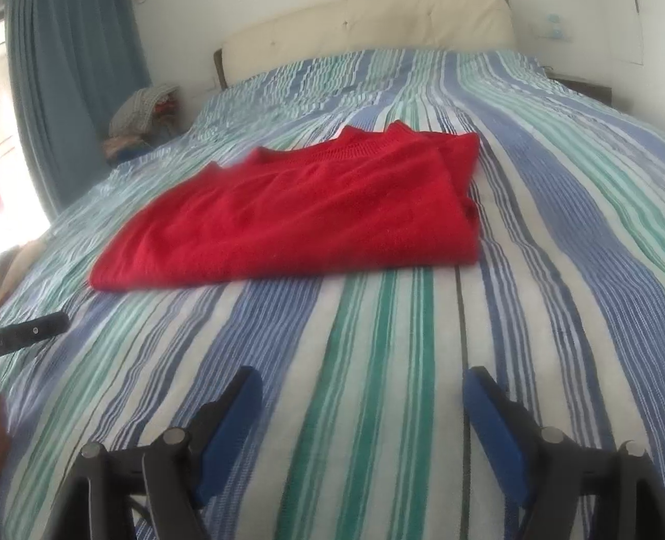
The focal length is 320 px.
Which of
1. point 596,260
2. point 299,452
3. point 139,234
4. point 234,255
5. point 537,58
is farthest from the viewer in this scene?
point 537,58

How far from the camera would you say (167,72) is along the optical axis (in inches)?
70.77

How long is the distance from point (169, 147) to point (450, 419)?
1321 mm

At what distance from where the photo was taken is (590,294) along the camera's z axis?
11.9cm

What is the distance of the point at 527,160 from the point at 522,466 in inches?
10.80

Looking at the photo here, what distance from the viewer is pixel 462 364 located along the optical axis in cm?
11.6

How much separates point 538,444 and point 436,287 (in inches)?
4.00

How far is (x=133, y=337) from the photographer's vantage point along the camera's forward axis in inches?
7.27

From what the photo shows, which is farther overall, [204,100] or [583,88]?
[204,100]

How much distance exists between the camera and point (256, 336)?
0.518 feet

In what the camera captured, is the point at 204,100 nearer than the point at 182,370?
No

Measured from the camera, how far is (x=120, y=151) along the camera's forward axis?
1.650 metres

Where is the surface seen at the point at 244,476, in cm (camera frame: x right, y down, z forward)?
(-3.5, 7.7, 9.8)

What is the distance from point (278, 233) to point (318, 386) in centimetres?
10.5

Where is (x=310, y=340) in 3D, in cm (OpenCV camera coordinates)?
(-1.1, 3.3, 14.8)

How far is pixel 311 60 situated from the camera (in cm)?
133.5

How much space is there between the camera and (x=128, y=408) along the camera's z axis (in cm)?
13.4

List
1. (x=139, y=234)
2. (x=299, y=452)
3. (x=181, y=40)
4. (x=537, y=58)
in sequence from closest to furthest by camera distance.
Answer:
(x=299, y=452) → (x=139, y=234) → (x=537, y=58) → (x=181, y=40)

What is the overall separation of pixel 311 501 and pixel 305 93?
1408mm

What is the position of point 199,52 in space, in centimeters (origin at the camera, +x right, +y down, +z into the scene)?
(-93.5, -147.8, 164.5)

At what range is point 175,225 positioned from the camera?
0.919 ft

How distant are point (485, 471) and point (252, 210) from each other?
0.226 metres

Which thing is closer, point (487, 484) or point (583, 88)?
point (487, 484)
